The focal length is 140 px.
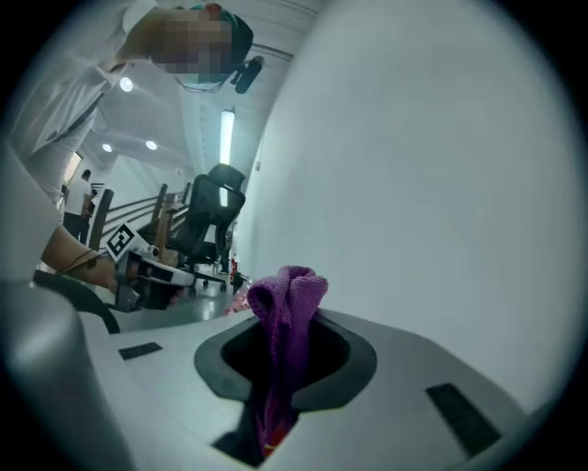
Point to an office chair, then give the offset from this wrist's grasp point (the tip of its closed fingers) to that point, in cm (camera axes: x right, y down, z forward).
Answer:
[207,216], offset (-70.4, -21.3, 93.2)

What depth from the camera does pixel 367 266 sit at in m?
0.168

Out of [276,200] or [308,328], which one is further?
[276,200]

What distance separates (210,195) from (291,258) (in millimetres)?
994

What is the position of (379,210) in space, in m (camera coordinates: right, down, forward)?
(0.111, -0.033, 0.159)

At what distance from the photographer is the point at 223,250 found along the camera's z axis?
4.004 feet

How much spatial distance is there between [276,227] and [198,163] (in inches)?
126.44

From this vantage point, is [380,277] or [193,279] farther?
[193,279]

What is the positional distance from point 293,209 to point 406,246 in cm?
34.0

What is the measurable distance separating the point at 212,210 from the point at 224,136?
164.3 centimetres

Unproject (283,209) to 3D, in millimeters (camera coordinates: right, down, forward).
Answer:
(-37, -100, 515)

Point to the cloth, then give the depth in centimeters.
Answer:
(287, 303), 8.3 centimeters

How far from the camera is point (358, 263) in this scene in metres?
0.182

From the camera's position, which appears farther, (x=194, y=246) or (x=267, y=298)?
(x=194, y=246)

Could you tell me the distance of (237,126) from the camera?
1.960 meters

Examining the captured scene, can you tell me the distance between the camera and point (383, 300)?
137mm

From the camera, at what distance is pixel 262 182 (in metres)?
1.050

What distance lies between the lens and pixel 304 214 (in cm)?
35.5

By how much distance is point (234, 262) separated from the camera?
96.74 inches
